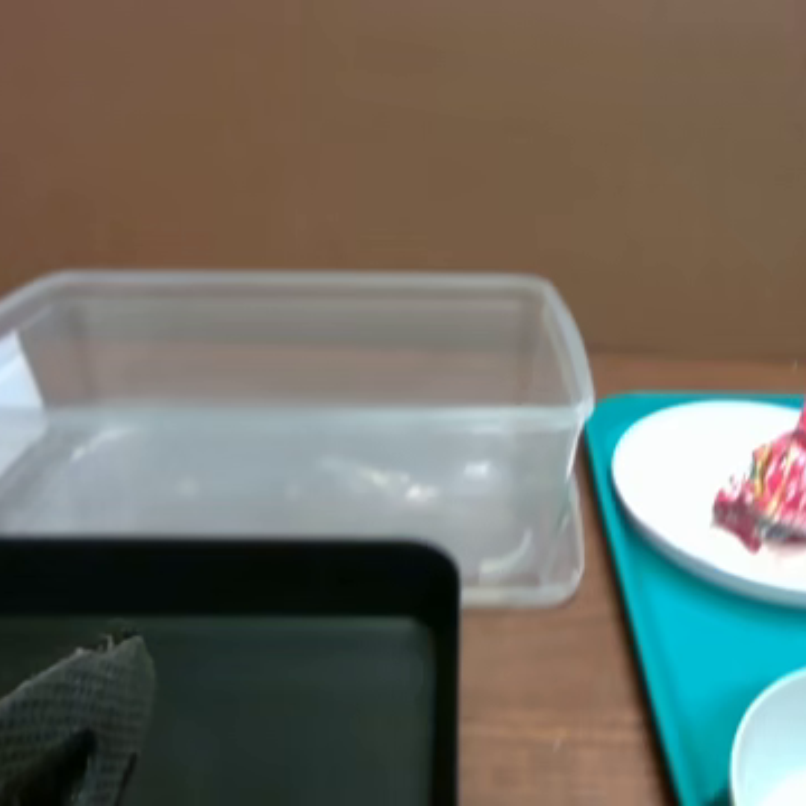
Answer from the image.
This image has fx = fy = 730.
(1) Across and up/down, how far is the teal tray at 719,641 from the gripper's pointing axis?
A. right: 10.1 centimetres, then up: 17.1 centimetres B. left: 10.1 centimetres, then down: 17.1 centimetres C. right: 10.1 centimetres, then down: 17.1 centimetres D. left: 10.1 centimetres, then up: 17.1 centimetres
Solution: C
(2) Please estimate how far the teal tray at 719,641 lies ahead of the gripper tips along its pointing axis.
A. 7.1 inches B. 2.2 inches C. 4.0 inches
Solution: A
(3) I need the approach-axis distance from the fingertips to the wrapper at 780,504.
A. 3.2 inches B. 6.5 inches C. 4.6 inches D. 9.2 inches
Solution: D
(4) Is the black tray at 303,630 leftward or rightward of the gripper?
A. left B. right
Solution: A
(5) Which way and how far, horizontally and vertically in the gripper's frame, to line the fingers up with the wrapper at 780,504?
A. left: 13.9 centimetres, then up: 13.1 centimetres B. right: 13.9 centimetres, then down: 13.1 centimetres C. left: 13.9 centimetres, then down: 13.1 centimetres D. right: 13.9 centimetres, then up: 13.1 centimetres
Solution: B
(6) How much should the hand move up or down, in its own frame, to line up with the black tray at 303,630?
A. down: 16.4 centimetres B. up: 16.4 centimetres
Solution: A
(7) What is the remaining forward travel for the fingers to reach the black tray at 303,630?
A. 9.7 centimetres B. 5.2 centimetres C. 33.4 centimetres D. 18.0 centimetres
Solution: D
